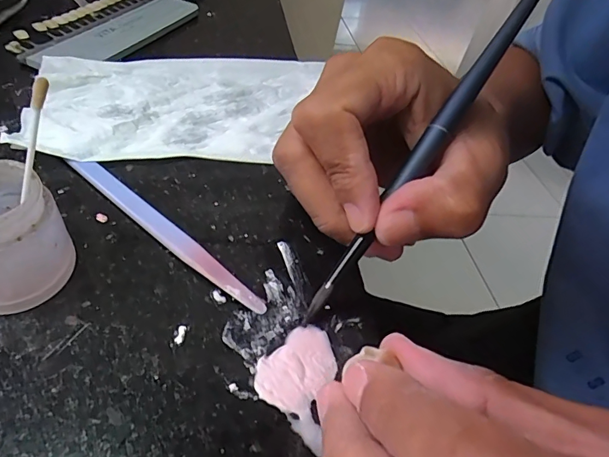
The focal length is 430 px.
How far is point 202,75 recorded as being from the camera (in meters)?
0.256

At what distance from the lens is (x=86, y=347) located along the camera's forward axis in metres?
0.133

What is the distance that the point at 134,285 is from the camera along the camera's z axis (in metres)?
0.152

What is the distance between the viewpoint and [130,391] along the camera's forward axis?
12.9cm

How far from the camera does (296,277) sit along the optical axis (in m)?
0.171

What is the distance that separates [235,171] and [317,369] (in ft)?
0.331

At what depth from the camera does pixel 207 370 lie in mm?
139

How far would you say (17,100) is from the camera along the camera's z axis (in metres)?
0.211

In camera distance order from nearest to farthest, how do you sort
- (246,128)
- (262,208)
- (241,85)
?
1. (262,208)
2. (246,128)
3. (241,85)

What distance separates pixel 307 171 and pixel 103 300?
0.087 metres

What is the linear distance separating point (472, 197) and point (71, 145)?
0.556 ft

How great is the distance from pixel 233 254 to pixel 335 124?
0.220 ft

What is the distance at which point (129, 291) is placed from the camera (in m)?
0.150

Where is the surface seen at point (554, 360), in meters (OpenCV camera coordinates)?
(0.142, 0.075, 0.290)

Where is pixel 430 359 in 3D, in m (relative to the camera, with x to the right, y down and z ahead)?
(0.032, 0.035, 0.128)

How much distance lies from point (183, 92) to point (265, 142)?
65 mm

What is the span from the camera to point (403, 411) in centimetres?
9.5

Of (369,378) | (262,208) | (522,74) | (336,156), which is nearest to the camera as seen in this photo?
(369,378)

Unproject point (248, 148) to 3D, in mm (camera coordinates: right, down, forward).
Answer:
(-30, -42, 217)

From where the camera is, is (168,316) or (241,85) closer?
(168,316)

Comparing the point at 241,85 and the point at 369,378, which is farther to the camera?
the point at 241,85

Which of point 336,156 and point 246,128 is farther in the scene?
point 246,128

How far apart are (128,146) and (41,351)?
10.5 cm
